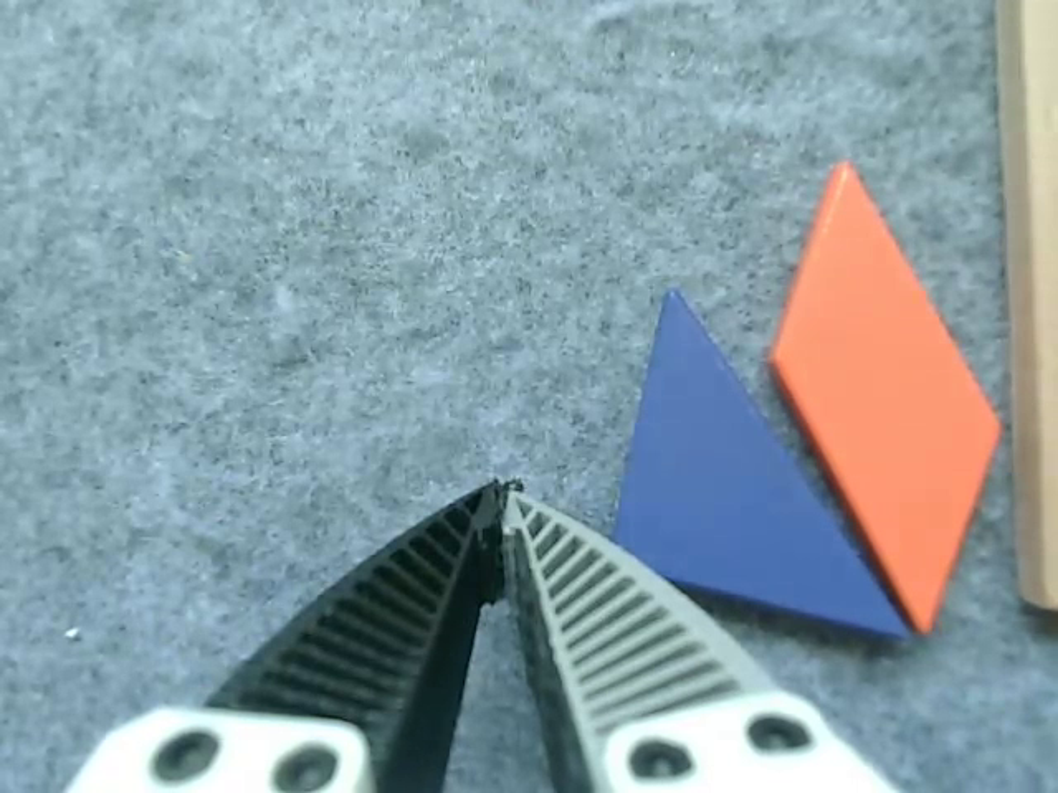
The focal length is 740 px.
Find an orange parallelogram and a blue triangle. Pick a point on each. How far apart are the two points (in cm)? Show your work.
Orange parallelogram: at (883, 392), depth ≈ 11.5 cm
Blue triangle: at (721, 512), depth ≈ 11.7 cm
Offset across the image ≈ 3.1 cm
Depth offset = 11.7 - 11.5 = 0.2 cm
Distance = √(offset across the image² + depth offset²) = √(3.1² + 0.2²) = 3.1 cm
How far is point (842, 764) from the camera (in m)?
0.071
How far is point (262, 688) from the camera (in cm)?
8.4
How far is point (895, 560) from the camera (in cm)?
11.3
